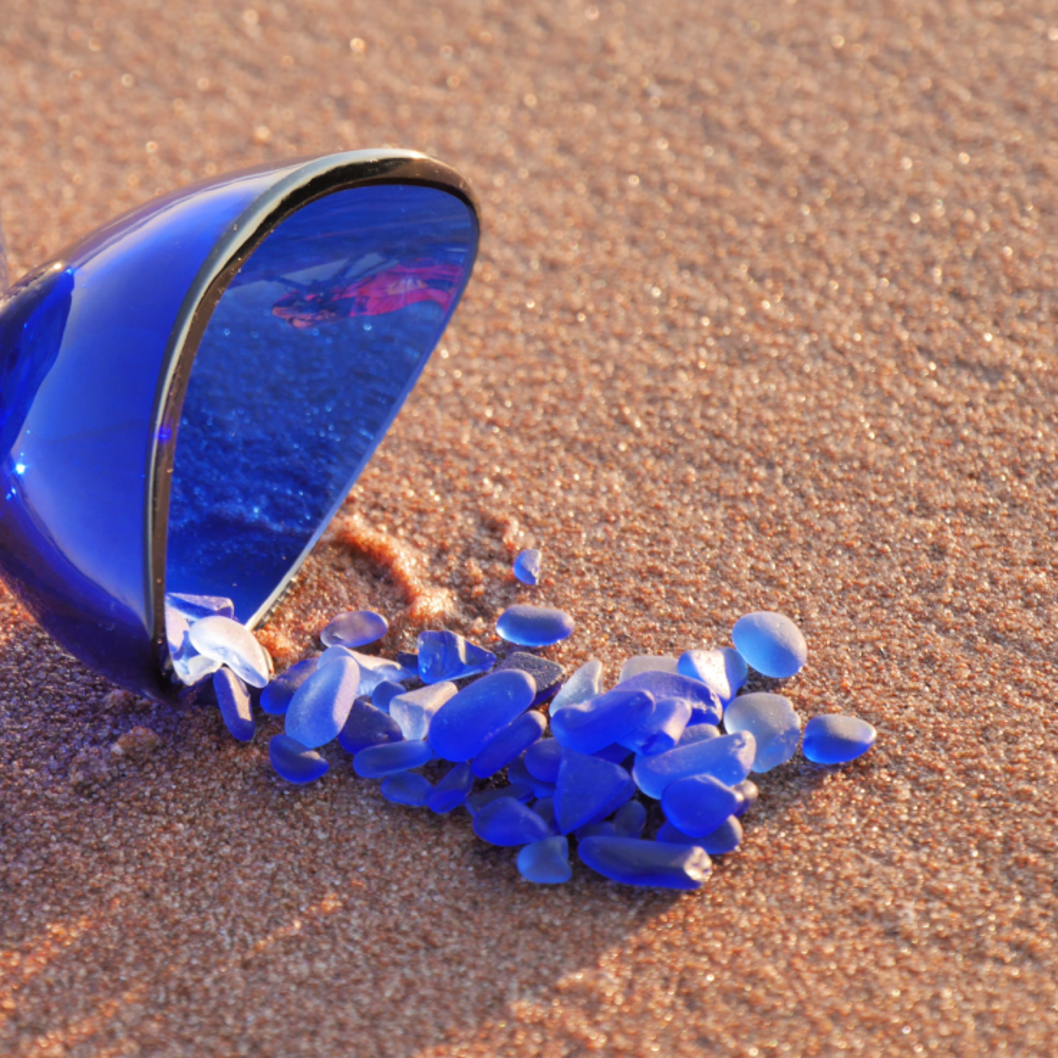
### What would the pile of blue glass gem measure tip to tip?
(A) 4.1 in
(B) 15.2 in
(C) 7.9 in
(A)

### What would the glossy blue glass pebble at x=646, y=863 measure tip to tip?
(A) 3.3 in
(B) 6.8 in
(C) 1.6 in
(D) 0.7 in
(D)

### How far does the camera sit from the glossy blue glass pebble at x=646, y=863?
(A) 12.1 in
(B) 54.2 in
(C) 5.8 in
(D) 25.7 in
(A)

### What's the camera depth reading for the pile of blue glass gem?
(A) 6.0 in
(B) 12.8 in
(B)

